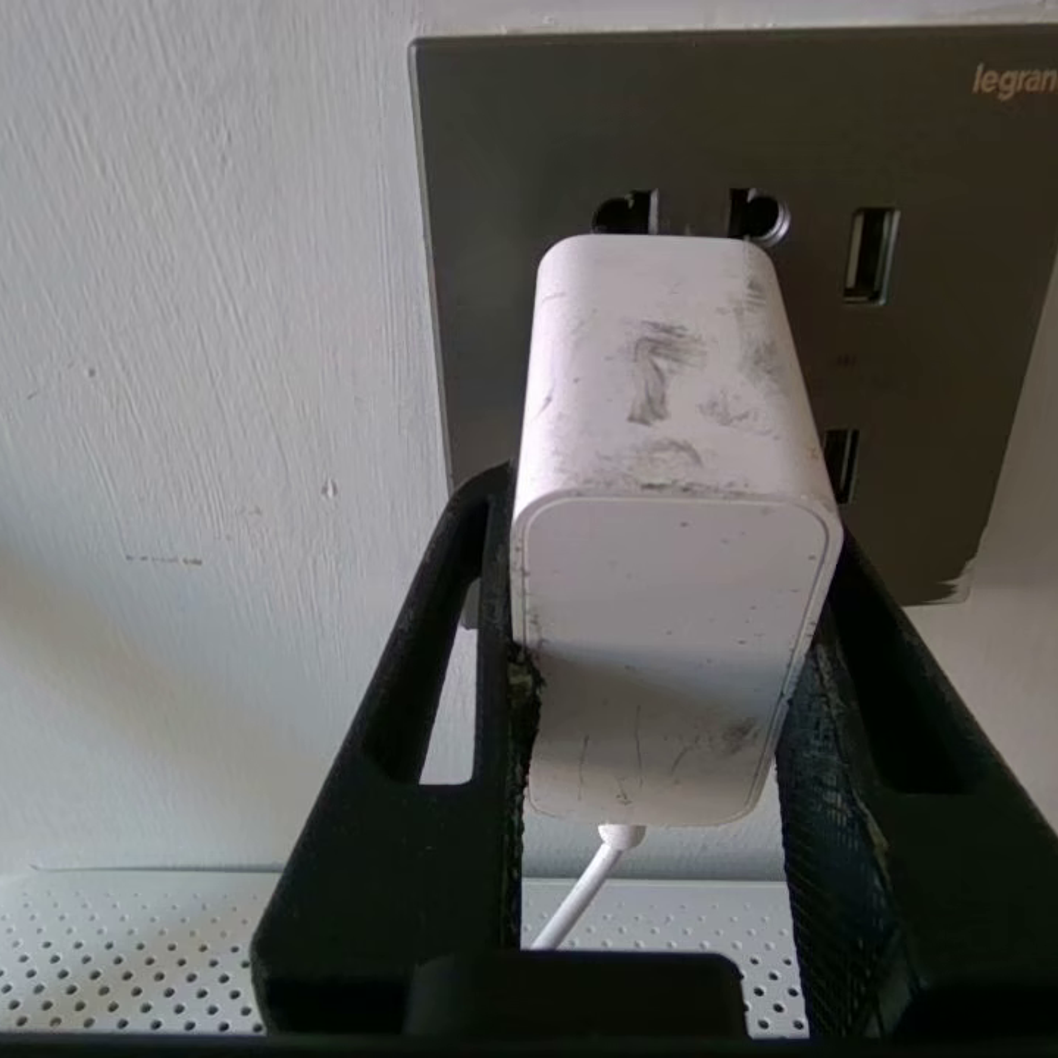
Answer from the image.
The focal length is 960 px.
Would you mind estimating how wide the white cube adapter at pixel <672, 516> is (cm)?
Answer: 3.0 cm
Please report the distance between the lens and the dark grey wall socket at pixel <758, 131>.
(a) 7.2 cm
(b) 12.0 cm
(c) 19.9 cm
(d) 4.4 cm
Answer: b
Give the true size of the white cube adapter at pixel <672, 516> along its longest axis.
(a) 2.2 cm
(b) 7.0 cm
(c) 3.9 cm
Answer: b
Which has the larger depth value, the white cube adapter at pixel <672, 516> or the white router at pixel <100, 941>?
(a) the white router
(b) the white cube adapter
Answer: a
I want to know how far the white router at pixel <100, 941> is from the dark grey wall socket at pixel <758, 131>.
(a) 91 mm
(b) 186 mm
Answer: b
